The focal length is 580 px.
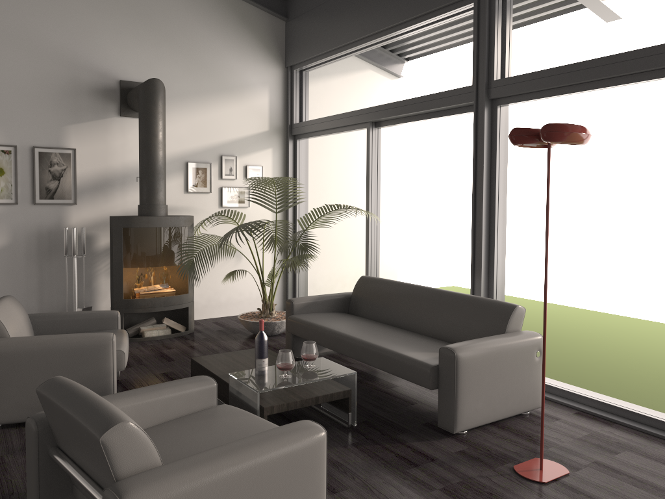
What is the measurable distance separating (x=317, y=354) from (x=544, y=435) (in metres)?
1.46

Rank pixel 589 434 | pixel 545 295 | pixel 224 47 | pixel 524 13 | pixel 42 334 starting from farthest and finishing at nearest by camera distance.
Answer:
pixel 224 47 > pixel 524 13 > pixel 42 334 > pixel 589 434 > pixel 545 295

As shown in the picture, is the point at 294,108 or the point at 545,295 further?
the point at 294,108

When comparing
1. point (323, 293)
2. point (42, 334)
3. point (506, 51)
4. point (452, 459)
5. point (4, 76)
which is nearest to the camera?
point (452, 459)

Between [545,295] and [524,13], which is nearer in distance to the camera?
[545,295]

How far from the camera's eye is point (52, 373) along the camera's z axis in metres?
3.56

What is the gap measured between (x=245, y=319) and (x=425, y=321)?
7.09ft

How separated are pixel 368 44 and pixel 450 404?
12.7ft

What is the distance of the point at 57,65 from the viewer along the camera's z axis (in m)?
5.82

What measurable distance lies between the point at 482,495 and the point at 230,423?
1.26 m

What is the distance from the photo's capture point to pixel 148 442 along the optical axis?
1.88 m

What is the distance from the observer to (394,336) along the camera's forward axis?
4237 millimetres

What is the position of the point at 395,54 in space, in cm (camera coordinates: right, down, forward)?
(89, -242, 808)

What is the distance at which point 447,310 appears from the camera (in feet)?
14.1

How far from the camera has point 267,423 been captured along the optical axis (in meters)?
2.56

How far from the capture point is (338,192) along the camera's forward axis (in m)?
7.75

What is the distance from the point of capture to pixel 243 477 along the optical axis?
76.9 inches

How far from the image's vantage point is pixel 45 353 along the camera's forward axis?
3551mm

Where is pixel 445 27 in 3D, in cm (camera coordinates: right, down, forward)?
(137, -243, 701)

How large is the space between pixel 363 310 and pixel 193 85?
336 centimetres

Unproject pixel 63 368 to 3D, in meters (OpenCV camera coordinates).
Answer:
(-1.67, 0.88, 3.58)

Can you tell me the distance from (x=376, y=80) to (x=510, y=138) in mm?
5355
